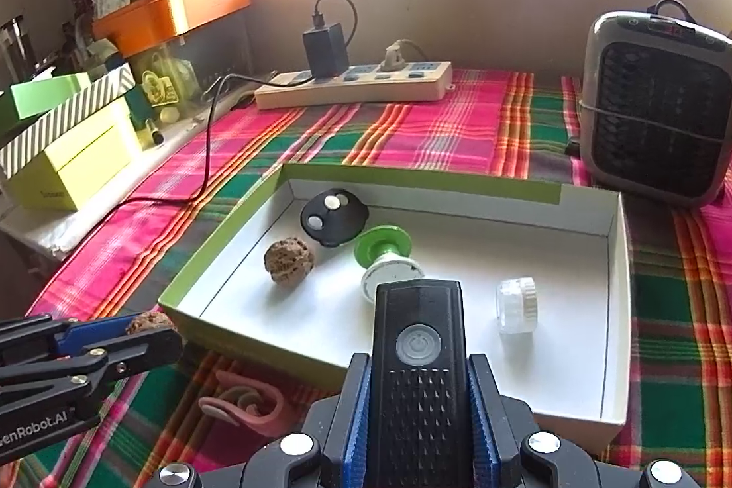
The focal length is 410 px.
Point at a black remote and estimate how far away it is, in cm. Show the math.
Location: (420, 382)
Opposite edges: (370, 386), (470, 391)
Span in the image = sqrt((470 - 370)^2 + (391 - 386)^2) = 100 px
True span: about 2.7 cm
Distance from the camera = focal length * true span / span in the image = 410 * 2.7 / 100 = 11.1 cm
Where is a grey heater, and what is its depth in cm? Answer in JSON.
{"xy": [659, 110], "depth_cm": 21.8}
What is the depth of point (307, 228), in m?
0.253
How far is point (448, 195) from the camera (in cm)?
26.2
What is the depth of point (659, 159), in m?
0.237
